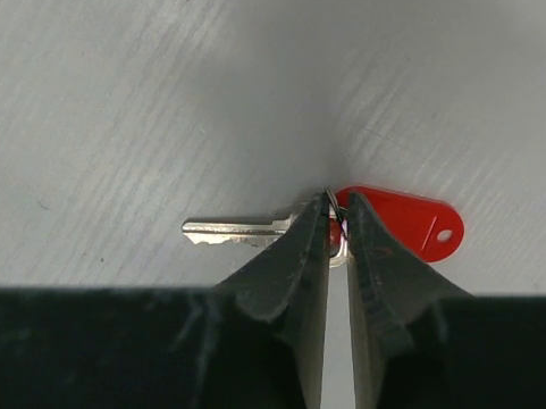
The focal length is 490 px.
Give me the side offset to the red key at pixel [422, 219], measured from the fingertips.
2.8 cm to the right.
